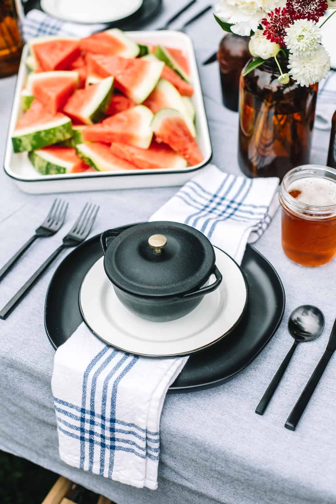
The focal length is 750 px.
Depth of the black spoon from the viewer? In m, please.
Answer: 0.891
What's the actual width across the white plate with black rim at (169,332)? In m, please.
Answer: 0.185
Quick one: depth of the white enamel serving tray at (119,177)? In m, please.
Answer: 1.130
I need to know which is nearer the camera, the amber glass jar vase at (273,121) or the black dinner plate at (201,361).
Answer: black dinner plate
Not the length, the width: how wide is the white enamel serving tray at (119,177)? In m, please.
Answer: 0.274
